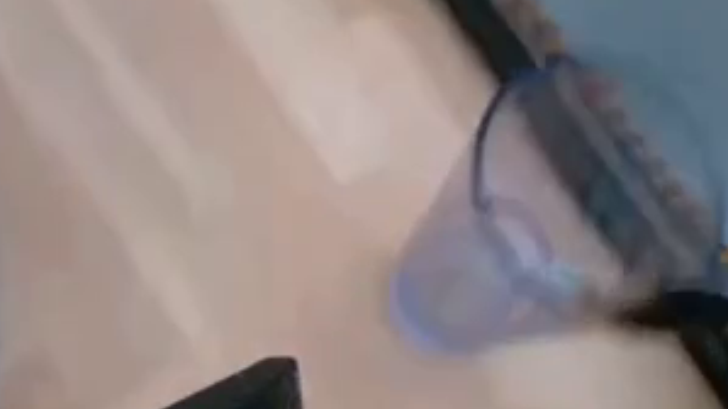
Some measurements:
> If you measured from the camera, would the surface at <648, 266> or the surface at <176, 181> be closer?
The surface at <648, 266>
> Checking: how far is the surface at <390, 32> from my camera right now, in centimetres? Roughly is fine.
41 cm
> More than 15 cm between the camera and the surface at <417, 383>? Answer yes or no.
Yes
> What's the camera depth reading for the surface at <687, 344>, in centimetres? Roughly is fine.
38 cm
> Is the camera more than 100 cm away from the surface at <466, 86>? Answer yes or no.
No
